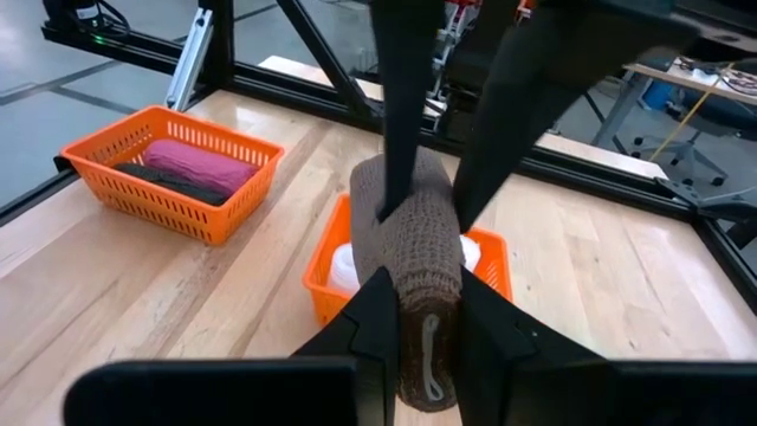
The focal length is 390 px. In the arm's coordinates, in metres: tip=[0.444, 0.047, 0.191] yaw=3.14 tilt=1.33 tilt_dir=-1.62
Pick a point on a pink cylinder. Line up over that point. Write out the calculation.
Pink cylinder: at (195, 160)
Going straight down, the gripper lands at: (416, 282)
Gap right in the image ≈ -0.168 m
Gap up in the image ≈ 0.256 m
Image right, in the arm's axes = (cos(yaw), sin(yaw)) = (cos(3.14), sin(3.14)) = (-1.000, 0.002)
Image up, in the arm's axes = (-sin(yaw), cos(yaw)) = (-0.002, -1.000)
Move = gap right × image right + gap up × image up = -0.168 × (-1.000, 0.002) + 0.256 × (-0.002, -1.000) = (0.167, -0.256) m
New position = tip + move = (0.444, 0.047) + (0.167, -0.256) = (0.611, -0.209) m
Distance to move = √(0.167² + (-0.256)²) = 0.306 m
Lined up before the move (within 0.02 m)? 0.306 ≥ 0.02, so no
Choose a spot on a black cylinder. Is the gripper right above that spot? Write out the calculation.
Black cylinder: at (179, 181)
Going straight down, the gripper lands at: (416, 282)
Gap right in the image ≈ -0.172 m
Gap up in the image ≈ 0.227 m
Image right, in the arm's axes = (cos(yaw), sin(yaw)) = (cos(3.14), sin(3.14)) = (-1.000, 0.002)
Image up, in the arm's axes = (-sin(yaw), cos(yaw)) = (-0.002, -1.000)
Move = gap right × image right + gap up × image up = -0.172 × (-1.000, 0.002) + 0.227 × (-0.002, -1.000) = (0.172, -0.227) m
New position = tip + move = (0.444, 0.047) + (0.172, -0.227) = (0.616, -0.180) m
Distance to move = √(0.172² + (-0.227)²) = 0.285 m
Lined up (within 0.02 m)? 0.285 ≥ 0.02, so no
